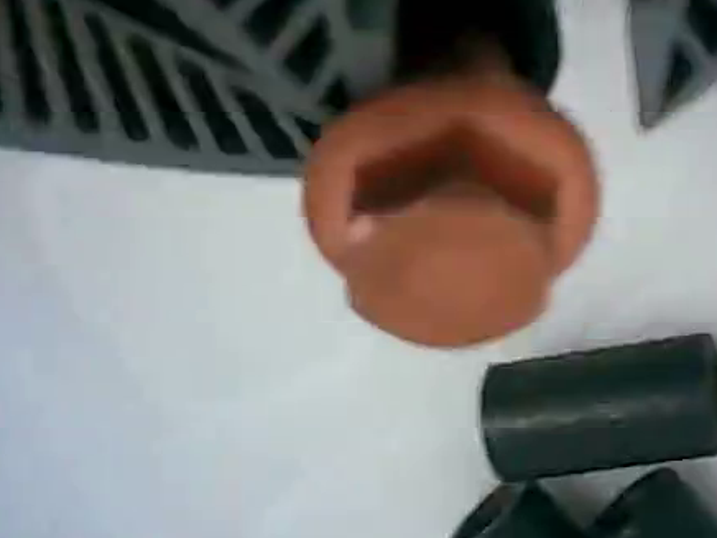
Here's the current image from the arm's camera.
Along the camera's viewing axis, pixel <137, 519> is 20.5 centimeters out.
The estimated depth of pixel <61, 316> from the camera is 22.5 centimeters.
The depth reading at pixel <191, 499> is 20.9 centimeters.
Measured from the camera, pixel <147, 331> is 22.6 centimeters away.
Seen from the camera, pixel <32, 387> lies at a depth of 21.6 centimeters.
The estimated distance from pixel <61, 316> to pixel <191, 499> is 6.7 centimeters.
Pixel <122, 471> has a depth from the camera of 21.0 centimeters.
